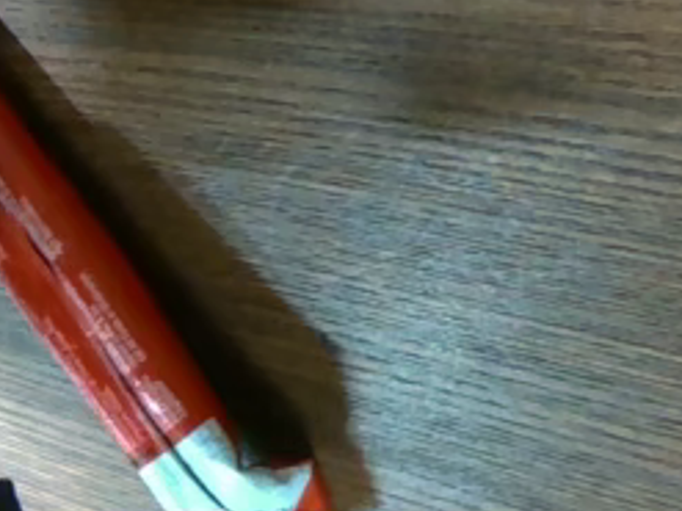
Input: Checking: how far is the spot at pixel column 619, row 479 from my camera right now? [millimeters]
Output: 122 millimeters.
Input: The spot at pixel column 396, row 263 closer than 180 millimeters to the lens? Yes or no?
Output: Yes.
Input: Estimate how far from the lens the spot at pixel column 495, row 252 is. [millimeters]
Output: 116 millimeters.
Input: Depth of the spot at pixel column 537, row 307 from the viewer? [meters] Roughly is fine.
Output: 0.12 meters.
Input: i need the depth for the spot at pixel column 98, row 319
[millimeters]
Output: 137 millimeters.
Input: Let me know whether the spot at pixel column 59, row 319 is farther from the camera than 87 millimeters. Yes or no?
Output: Yes.
